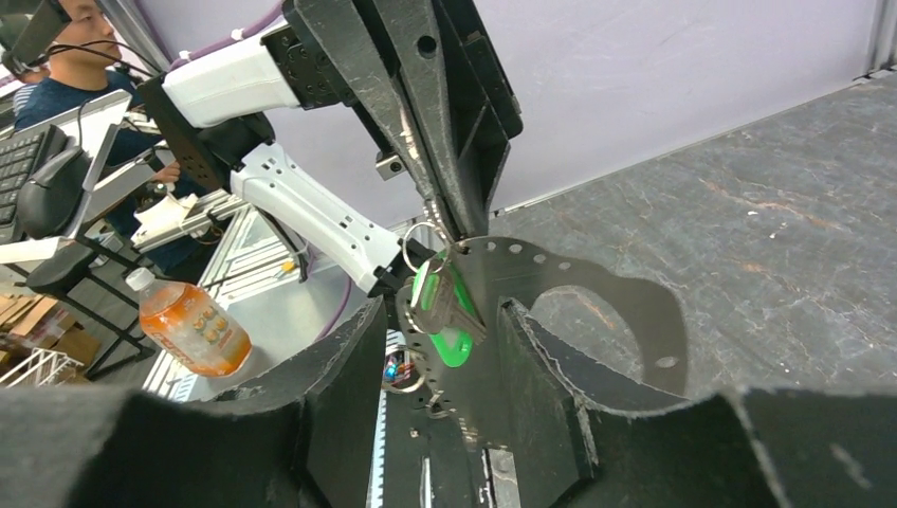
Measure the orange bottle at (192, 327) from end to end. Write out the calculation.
Real span ≈ 20.2 cm
Edges: (128, 275), (240, 365)
Span in pixels = √((240 - 128)² + (365 - 275)²) = 144 px
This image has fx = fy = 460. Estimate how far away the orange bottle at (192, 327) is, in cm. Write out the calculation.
Depth = focal length × real span / span in pixels = 460 × 20.2 / 144 = 64.5 cm
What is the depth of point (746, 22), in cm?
67.8
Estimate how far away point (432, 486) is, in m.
0.46
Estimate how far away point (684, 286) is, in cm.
52.2
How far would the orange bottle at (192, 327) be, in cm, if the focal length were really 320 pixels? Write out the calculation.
Depth = focal length × real span / span in pixels = 320 × 20.2 / 144 = 44.9 cm
